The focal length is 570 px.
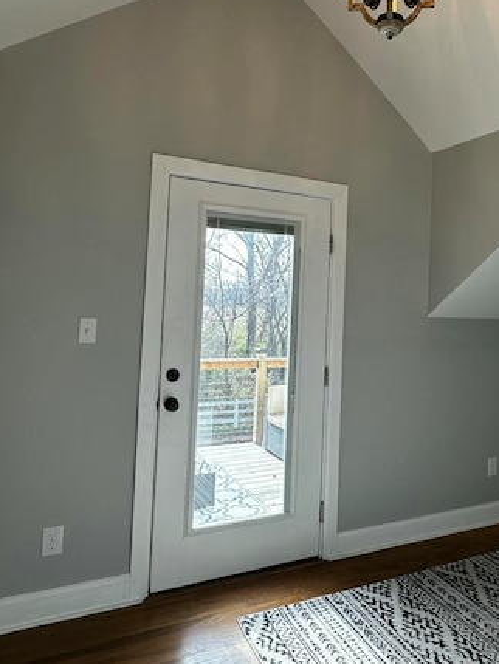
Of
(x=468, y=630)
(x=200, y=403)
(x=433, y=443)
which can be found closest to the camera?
(x=468, y=630)

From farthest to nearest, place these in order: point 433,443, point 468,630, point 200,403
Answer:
point 433,443 → point 200,403 → point 468,630

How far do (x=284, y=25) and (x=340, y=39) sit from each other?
31 cm

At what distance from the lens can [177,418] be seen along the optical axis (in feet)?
8.81

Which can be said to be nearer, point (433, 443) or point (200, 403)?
point (200, 403)

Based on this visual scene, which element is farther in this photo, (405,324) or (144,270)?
(405,324)

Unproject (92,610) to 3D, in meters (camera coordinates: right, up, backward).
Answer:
(-0.62, -1.13, -2.61)

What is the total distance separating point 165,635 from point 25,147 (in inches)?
78.3

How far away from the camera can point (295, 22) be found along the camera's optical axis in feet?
9.01

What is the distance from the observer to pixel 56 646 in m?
2.40

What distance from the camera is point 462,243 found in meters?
2.85

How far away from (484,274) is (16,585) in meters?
2.48

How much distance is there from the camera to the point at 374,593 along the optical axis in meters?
2.64

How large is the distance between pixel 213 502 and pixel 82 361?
90 centimetres

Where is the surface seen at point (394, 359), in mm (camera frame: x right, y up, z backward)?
(811, -143, -3102)

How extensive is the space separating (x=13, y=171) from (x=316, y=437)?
5.98 feet

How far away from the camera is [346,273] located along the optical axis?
9.65 ft

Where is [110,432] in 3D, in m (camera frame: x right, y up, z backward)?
(-0.56, -0.41, -2.59)

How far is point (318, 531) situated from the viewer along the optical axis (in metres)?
3.01

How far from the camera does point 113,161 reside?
2.49m

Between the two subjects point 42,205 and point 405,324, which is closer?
point 42,205

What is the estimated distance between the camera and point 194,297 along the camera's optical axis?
2672mm

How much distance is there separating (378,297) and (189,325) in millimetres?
1036
